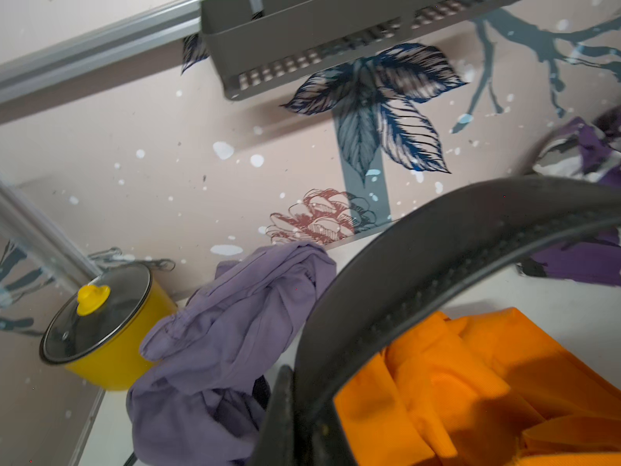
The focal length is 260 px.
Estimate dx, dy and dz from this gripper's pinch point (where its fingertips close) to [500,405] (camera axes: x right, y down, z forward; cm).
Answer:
(18.2, 10.3, 16.1)

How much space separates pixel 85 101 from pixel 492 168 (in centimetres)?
76.3

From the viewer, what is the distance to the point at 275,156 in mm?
479

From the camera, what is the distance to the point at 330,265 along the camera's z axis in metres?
0.404

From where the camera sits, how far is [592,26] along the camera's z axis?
1.531 feet

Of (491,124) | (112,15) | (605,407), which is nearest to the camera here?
(605,407)

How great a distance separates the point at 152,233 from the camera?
0.506 m

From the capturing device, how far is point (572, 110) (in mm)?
548

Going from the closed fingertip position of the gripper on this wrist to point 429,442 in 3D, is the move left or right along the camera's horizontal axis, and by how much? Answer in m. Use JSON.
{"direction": "right", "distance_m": 0.101}

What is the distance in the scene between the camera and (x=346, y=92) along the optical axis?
0.448 m

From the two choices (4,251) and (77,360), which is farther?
(4,251)

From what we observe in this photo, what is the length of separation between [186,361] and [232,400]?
0.076 meters

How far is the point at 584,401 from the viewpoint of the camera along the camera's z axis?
0.878 ft

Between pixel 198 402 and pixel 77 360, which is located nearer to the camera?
pixel 198 402

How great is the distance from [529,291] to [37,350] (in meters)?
0.764

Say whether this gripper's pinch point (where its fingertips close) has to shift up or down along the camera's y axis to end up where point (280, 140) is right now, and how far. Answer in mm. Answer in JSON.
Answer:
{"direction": "up", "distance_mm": 205}

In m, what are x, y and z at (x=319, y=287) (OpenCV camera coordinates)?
(0.012, 0.076, 0.396)

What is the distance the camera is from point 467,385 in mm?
269

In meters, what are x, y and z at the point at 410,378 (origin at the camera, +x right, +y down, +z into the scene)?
(0.093, 0.127, 0.252)

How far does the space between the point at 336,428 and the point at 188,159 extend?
1.542 ft

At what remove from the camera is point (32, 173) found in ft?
1.312

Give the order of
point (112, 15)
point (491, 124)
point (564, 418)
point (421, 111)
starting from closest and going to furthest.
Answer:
point (564, 418)
point (112, 15)
point (421, 111)
point (491, 124)

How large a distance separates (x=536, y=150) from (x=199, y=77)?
68.9 centimetres

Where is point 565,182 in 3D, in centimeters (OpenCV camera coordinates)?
(6.3, -1.2, 6.7)

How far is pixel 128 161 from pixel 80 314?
0.237 metres

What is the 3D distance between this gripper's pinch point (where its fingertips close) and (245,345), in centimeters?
24.9
